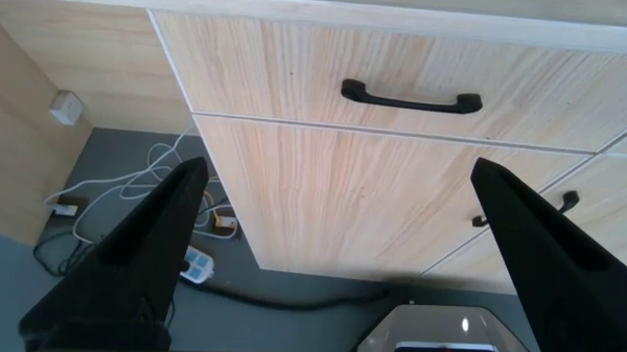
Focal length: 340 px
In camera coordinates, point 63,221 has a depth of 100.3cm.
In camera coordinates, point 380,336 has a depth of 78.7cm.
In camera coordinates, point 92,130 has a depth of 113.8cm.
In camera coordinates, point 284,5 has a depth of 24.6cm.
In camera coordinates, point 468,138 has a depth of 36.7cm.
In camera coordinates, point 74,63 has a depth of 91.0cm.
